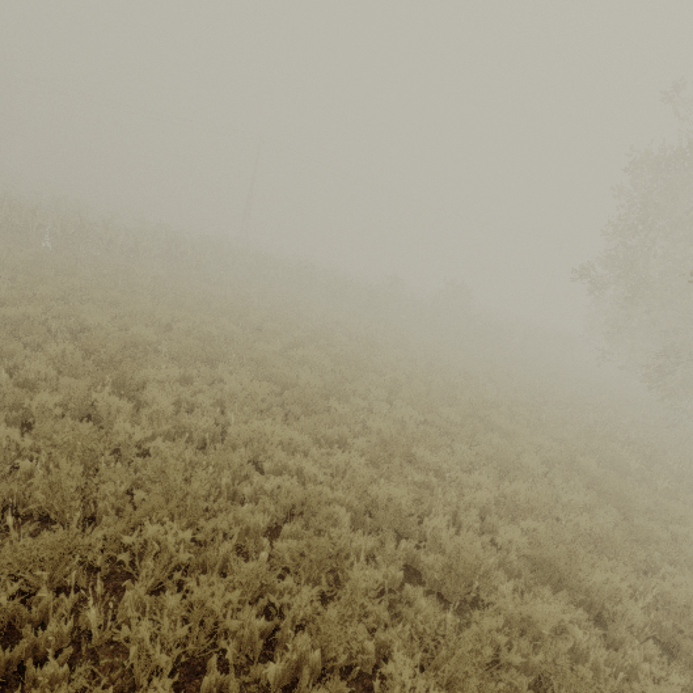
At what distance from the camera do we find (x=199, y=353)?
33.0ft

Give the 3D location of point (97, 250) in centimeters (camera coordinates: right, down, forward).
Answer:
(-1129, -432, 1948)

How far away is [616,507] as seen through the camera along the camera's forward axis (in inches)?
336

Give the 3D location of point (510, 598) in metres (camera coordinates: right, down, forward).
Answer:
(1.84, 2.83, 4.63)

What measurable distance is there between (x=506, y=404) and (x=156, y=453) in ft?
34.1

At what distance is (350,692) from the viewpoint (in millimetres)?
3710

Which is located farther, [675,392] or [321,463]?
[675,392]

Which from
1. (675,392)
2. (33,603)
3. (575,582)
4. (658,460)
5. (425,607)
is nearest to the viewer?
(33,603)

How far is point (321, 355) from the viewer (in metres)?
12.7

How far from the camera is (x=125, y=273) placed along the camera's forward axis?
17077mm

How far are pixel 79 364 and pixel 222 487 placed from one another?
4.12 meters

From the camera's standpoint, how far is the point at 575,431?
11.9m

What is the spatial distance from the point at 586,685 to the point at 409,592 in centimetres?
187

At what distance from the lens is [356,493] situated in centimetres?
629

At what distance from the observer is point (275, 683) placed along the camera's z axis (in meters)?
3.53

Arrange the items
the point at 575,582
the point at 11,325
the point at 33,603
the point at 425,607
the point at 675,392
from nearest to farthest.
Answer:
the point at 33,603 < the point at 425,607 < the point at 575,582 < the point at 11,325 < the point at 675,392

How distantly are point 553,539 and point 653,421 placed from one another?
12.4 meters

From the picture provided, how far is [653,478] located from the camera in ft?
32.5

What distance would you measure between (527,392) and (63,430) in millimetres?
14568

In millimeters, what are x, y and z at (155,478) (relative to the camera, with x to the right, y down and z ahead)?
(-2367, 1652, 5268)

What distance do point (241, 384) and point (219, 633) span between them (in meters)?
6.03

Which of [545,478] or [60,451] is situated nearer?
[60,451]

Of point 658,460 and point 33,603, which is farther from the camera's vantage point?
point 658,460
